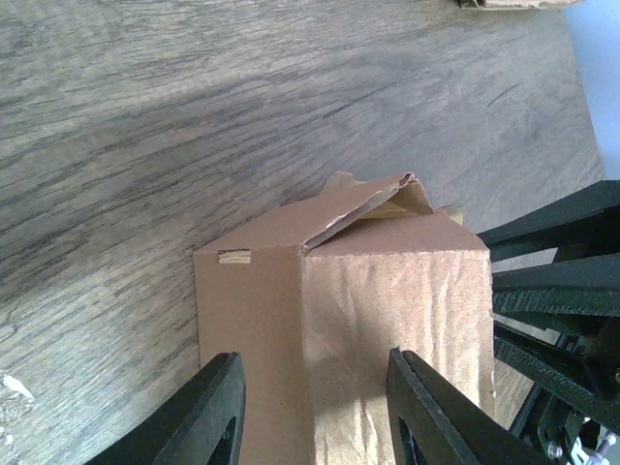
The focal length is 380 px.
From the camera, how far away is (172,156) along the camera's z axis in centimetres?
17.2

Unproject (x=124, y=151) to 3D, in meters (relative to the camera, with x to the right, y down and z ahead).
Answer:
(-0.080, -0.036, 0.159)

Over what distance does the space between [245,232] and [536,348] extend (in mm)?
119

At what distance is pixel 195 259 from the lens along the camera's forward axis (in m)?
0.170

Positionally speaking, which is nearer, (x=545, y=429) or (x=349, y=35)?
(x=349, y=35)

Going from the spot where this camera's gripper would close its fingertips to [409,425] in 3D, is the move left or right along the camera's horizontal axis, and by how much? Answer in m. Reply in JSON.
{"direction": "right", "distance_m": 0.018}

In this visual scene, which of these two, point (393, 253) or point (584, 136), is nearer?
point (393, 253)

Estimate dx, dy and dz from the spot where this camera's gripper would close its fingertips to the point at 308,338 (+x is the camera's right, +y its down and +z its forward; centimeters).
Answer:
(-0.2, -0.8, 0.2)

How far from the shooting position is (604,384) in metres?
0.125

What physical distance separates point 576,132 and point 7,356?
562mm

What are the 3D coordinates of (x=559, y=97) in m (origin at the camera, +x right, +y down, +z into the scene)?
(0.283, -0.159, 0.432)

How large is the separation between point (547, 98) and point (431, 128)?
0.726 ft

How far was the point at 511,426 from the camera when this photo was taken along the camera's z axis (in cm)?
32.9

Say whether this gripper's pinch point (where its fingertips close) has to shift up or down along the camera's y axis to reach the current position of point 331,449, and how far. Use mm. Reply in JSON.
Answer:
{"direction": "down", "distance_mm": 20}

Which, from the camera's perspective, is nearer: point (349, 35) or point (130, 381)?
point (130, 381)

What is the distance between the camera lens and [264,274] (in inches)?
4.50

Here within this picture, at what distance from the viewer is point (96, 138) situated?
6.05 inches

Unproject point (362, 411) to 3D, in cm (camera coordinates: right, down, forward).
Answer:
(1.3, 4.5, 9.8)

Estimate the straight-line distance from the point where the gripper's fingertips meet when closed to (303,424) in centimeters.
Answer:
1.6

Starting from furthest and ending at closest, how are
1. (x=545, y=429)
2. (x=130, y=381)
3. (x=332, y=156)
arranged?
(x=545, y=429)
(x=332, y=156)
(x=130, y=381)

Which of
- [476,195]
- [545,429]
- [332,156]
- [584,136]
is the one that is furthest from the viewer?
[584,136]

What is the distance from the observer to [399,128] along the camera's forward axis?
10.39 inches

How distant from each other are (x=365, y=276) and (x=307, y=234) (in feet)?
0.065

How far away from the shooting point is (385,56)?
0.260 metres

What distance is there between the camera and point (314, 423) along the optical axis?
0.097 m

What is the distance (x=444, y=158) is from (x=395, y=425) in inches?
9.62

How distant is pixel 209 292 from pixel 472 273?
0.103 metres
